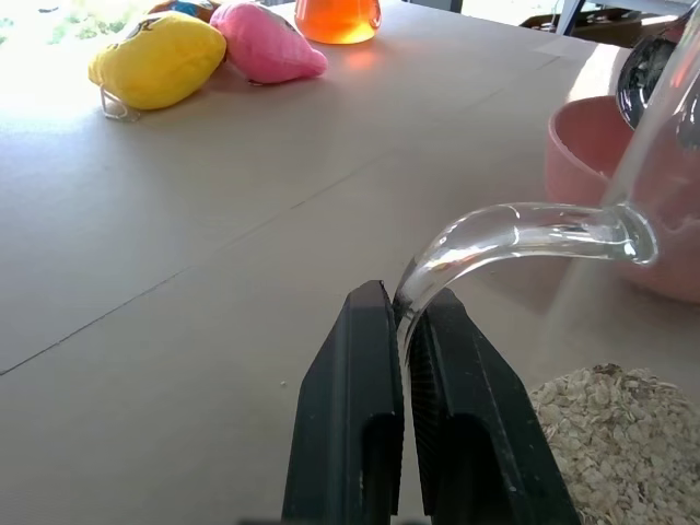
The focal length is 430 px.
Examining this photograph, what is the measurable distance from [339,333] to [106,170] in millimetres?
263

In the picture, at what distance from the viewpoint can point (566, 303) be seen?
0.196 metres

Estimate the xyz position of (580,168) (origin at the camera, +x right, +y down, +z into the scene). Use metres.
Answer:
(0.094, -0.039, 0.174)

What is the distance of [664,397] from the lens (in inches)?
5.26

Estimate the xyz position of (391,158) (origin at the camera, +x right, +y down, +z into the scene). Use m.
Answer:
(0.028, -0.073, 0.296)

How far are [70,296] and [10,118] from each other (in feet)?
0.774

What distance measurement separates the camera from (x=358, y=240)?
227 mm

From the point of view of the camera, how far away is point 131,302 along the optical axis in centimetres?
18.9

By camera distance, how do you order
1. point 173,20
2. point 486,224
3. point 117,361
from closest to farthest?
point 486,224, point 117,361, point 173,20

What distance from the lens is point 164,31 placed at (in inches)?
12.34

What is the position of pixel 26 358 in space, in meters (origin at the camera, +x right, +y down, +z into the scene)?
(-0.127, 0.037, 0.166)

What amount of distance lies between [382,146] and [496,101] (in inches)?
5.63

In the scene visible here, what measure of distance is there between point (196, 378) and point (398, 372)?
0.118 meters

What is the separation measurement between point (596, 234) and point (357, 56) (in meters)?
0.445

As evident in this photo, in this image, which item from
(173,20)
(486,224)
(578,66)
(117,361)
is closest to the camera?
(486,224)

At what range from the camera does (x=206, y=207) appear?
24.6 cm

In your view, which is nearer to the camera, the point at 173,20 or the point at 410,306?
the point at 410,306

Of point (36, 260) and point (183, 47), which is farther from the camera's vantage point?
point (183, 47)

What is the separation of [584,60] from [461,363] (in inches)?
21.58

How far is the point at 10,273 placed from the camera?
0.201 m

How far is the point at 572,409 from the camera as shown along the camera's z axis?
0.132 metres

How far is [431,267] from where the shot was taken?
0.262 ft

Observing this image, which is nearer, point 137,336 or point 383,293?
point 383,293
